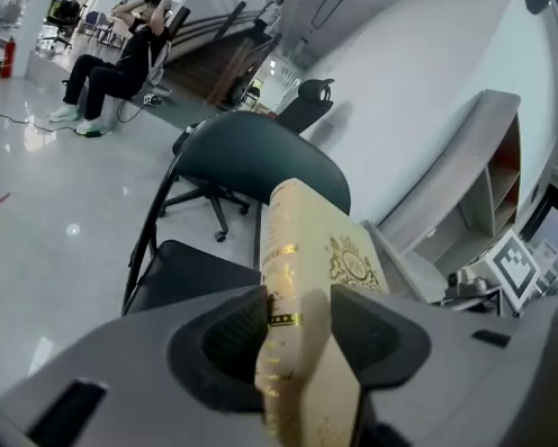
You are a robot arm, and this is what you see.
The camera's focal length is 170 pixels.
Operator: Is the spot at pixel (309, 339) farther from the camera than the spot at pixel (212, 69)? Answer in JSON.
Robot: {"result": false}
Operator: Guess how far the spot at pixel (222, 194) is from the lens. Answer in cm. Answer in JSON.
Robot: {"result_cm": 117.5}
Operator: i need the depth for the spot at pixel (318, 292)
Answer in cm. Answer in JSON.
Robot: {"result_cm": 10.6}
